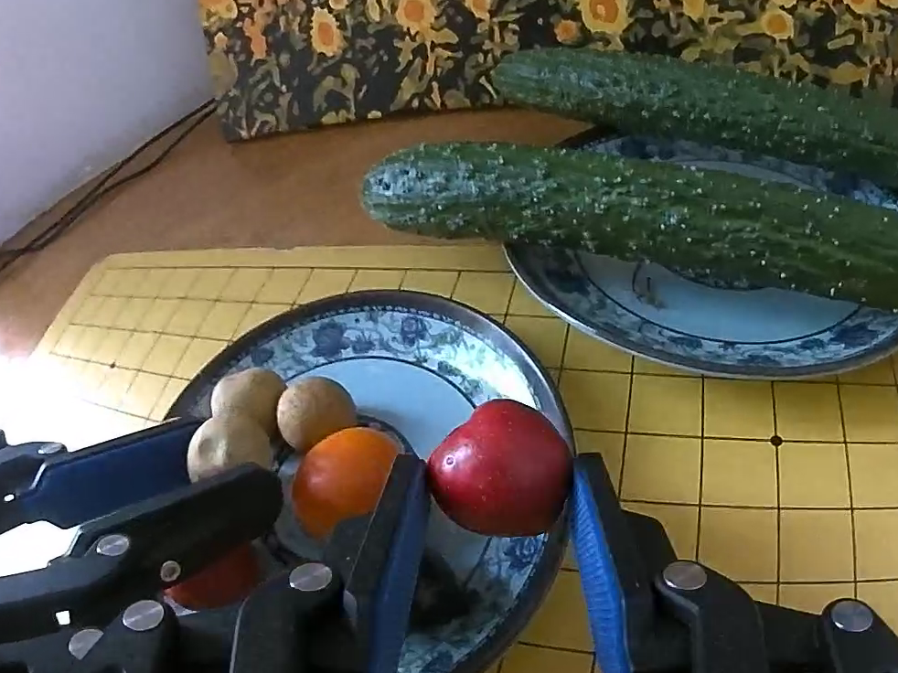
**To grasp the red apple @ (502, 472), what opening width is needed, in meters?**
approx. 0.029 m

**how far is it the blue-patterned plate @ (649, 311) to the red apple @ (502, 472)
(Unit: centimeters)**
approx. 9.3 cm

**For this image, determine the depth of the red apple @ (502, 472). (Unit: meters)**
approx. 0.111 m

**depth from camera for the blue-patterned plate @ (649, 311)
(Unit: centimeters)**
approx. 18.3 cm

